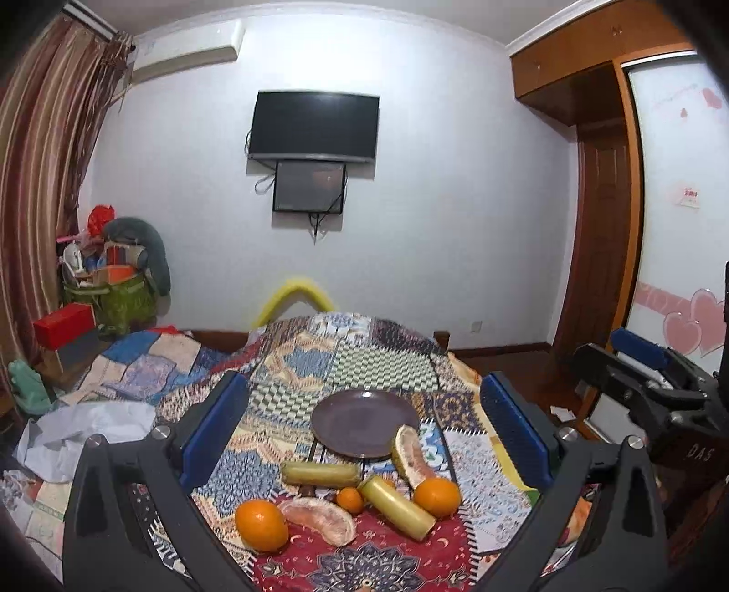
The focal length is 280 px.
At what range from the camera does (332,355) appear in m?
0.723

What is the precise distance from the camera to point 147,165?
4.136 ft

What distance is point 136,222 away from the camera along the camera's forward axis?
48.21 inches

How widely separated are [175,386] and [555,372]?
94.12 inches

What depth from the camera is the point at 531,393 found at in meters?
1.544

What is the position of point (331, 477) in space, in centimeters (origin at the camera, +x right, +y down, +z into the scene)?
(-4.5, 24.8, 31.8)

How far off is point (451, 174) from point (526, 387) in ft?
4.954

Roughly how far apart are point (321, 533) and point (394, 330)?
27.39 inches

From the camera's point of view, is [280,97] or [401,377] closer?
[401,377]

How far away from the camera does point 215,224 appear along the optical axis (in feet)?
4.808

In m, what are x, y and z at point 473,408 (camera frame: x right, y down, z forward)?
(0.232, 0.247, 0.536)

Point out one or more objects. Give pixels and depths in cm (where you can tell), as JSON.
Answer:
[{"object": "wooden door", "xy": [597, 254], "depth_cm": 158.8}, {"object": "dark purple plate", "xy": [361, 421], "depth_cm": 47.8}, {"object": "yellow foam arch", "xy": [295, 288], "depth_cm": 162.2}, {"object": "patchwork-covered table", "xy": [346, 364], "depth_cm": 70.2}, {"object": "red box", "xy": [63, 318]}]

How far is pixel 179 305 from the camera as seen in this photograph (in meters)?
1.543

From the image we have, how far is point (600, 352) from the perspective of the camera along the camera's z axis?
0.098 metres

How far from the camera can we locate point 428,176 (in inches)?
63.04

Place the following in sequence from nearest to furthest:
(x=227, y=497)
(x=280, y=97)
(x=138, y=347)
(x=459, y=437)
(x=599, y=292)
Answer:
(x=227, y=497)
(x=459, y=437)
(x=138, y=347)
(x=280, y=97)
(x=599, y=292)

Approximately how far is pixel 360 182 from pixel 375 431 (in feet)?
4.652

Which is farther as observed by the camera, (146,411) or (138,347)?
(138,347)
